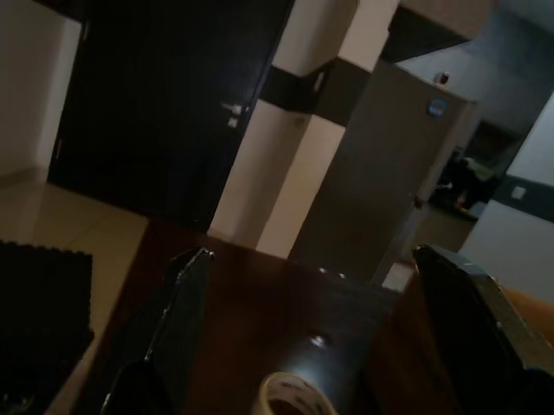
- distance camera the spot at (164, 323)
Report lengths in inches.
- 3.0 inches
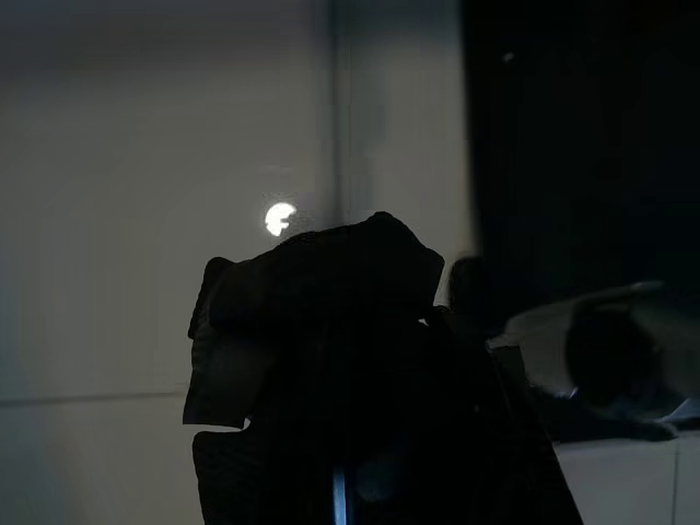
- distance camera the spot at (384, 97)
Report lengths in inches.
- 24.7 inches
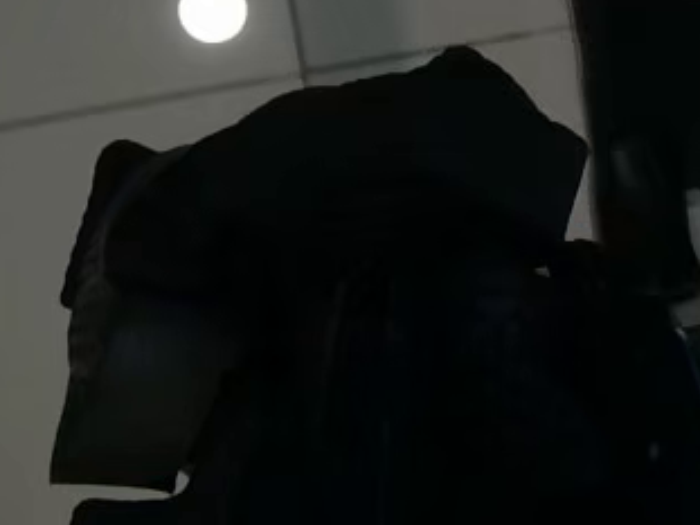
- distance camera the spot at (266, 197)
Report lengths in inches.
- 4.0 inches
